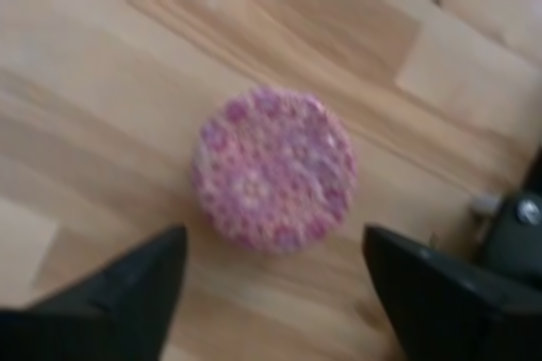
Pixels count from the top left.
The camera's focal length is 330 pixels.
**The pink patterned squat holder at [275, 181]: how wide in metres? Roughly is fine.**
0.06

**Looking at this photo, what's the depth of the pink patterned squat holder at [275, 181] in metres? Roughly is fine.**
0.12

